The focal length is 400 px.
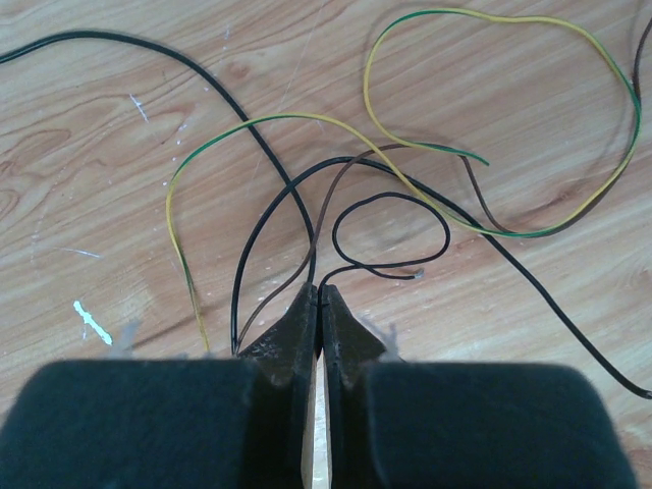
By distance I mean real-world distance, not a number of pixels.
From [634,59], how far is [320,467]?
0.243 m

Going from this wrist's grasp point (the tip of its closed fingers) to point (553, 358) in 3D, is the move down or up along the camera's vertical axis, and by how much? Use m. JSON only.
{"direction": "down", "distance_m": 0.038}

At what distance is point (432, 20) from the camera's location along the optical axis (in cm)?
17.2

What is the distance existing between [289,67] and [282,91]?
0.035ft

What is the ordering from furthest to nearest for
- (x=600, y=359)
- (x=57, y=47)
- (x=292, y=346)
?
(x=600, y=359), (x=57, y=47), (x=292, y=346)

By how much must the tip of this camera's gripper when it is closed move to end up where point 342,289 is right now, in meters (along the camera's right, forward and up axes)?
(0.016, 0.039, -0.003)

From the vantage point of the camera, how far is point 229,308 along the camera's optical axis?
18.8cm

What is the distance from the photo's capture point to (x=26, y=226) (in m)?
0.181

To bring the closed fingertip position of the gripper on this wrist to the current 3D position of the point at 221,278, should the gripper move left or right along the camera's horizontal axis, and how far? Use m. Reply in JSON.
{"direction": "left", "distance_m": 0.041}

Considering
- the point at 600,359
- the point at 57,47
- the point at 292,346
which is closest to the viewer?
the point at 292,346

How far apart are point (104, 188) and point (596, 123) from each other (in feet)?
0.745

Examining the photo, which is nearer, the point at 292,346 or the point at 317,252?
the point at 292,346

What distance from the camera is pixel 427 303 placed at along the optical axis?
0.622 feet

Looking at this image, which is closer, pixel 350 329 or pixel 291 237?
pixel 350 329

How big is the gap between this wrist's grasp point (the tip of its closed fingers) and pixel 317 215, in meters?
0.047

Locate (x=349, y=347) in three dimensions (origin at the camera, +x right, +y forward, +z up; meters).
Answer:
(0.006, 0.086, -0.023)

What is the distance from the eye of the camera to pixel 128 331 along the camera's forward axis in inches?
7.44

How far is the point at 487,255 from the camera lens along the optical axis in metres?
0.187

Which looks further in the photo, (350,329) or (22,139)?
(22,139)

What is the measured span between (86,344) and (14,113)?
110 mm

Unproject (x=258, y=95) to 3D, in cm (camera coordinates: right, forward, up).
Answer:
(-2.9, 17.5, 6.5)

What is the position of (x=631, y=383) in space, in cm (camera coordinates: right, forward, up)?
(15.5, 19.7, -7.1)

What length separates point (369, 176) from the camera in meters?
0.181

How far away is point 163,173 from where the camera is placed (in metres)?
0.179

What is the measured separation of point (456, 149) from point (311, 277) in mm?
89

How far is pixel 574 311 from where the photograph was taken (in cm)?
19.2

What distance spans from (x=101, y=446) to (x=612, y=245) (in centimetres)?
22.2
